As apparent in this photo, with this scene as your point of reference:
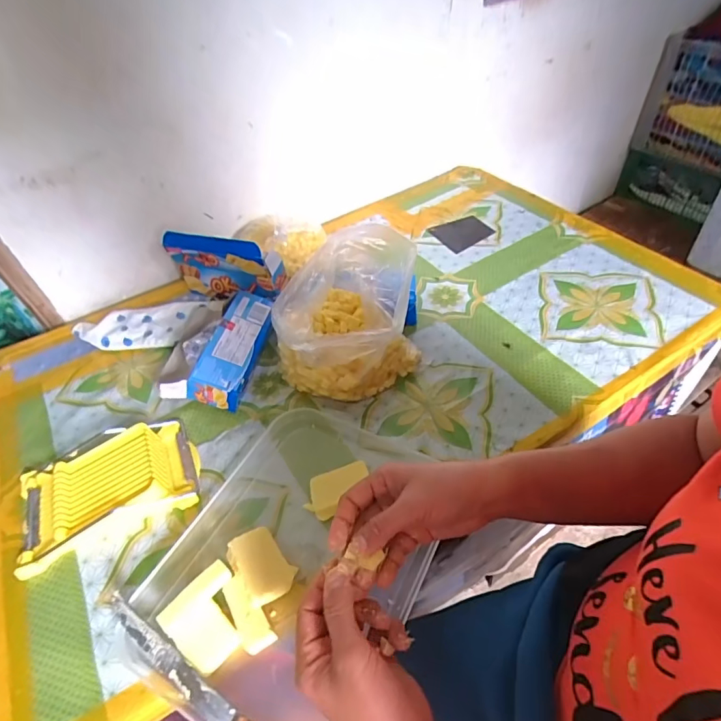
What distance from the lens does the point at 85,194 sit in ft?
2.197

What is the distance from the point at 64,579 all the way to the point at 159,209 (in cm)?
55.3

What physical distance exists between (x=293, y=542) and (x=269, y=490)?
0.216ft

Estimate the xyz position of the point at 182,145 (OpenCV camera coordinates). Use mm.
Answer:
(-288, -348, 722)

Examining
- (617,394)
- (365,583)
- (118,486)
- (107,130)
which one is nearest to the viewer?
(365,583)

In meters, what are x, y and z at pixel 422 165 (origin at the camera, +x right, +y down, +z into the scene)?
(0.179, -0.567, 1.298)

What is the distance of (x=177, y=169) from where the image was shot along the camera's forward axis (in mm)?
733

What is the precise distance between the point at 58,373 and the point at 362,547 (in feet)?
1.915

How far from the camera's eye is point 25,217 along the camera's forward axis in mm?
642

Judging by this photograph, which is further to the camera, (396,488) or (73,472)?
(73,472)

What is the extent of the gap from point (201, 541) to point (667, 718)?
418mm

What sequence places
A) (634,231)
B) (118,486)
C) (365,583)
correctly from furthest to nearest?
(634,231), (118,486), (365,583)

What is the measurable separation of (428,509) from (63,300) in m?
0.712

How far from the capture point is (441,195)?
0.938 m

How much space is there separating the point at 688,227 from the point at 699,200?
0.075 metres

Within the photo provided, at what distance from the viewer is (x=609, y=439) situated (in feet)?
1.258

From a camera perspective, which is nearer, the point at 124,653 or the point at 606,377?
the point at 124,653

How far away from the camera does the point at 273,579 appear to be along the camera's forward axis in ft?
1.413

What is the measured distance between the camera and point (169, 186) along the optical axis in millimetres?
736

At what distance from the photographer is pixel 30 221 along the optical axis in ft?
2.125

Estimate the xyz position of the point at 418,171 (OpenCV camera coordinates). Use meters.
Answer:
(0.173, -0.561, 1.329)

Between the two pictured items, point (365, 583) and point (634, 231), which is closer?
point (365, 583)

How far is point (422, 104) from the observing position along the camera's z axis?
105.9 centimetres
